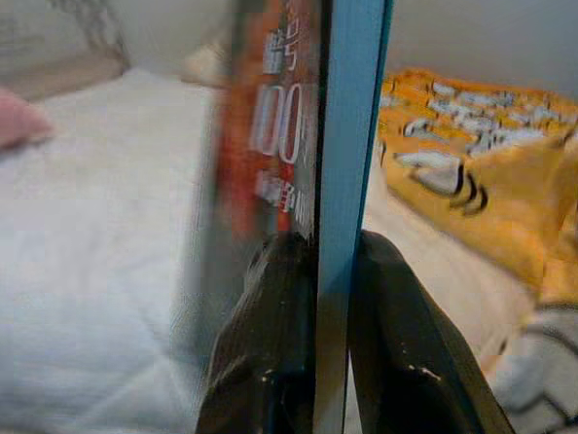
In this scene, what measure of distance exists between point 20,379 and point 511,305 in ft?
1.363

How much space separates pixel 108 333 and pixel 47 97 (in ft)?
2.820

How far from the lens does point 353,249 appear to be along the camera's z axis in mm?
81

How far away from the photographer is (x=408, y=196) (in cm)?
48.3

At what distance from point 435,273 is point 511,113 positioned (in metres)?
0.937

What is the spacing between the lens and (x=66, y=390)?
0.323 m

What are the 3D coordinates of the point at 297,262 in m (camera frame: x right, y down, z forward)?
(0.002, 0.009, 0.079)

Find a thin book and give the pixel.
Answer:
[309, 128]

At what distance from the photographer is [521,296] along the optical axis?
339 mm

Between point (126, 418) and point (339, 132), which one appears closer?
point (339, 132)

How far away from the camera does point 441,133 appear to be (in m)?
0.814

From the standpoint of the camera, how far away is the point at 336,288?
8.3 cm

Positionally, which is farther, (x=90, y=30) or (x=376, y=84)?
(x=90, y=30)

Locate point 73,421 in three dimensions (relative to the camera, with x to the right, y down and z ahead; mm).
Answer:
(-175, 166, 321)

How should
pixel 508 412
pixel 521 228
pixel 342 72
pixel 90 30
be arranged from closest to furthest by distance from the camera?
1. pixel 342 72
2. pixel 508 412
3. pixel 521 228
4. pixel 90 30

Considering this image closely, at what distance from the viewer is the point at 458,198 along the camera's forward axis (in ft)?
1.399

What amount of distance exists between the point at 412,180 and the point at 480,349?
0.232 meters

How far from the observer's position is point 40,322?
0.342 m
